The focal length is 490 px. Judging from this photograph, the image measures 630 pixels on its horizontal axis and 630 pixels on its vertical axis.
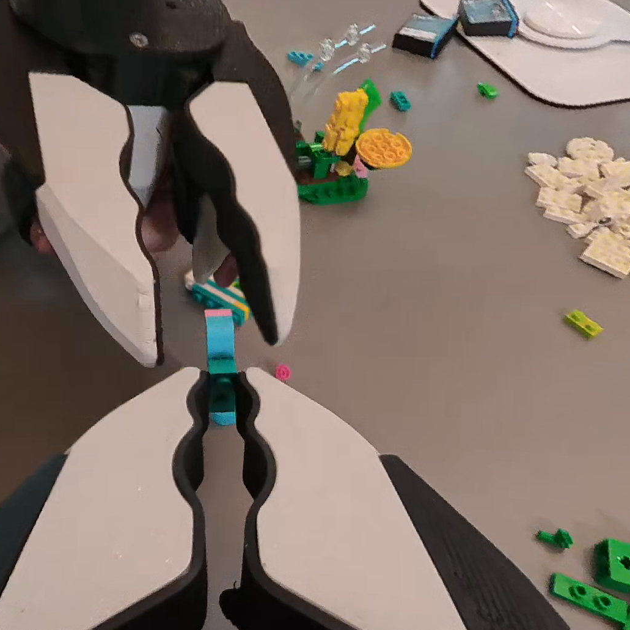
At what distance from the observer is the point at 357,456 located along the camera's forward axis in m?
0.095

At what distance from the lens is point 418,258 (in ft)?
0.998

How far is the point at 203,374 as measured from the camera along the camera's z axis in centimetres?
11.8

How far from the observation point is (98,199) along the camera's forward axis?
133mm

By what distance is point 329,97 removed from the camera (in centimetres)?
41.9

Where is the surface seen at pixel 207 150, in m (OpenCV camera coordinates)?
(-0.036, -0.050, 0.164)

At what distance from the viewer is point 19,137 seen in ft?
0.436

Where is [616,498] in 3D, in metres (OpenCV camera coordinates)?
(0.120, 0.077, 0.216)

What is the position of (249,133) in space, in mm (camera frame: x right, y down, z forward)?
(-24, -57, 172)

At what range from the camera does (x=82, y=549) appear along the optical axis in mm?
65

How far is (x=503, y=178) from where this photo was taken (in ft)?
1.206

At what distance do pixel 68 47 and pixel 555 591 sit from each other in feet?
0.798

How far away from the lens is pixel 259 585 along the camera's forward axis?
0.065m

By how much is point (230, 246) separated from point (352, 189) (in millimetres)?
187

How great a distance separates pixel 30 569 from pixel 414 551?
0.190ft
